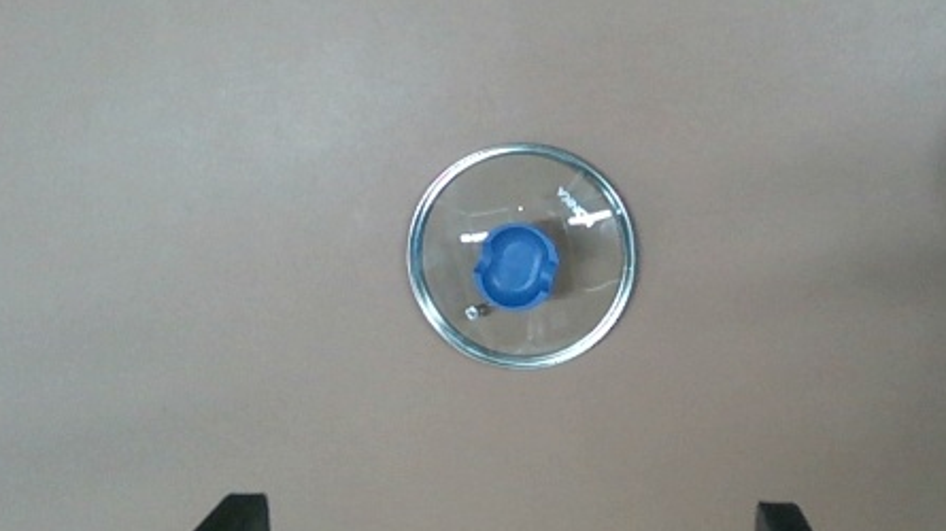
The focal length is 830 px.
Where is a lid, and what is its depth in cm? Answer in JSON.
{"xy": [524, 234], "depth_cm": 57.8}
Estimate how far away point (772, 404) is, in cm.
64.0
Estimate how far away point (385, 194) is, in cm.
63.1
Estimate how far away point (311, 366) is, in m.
0.651
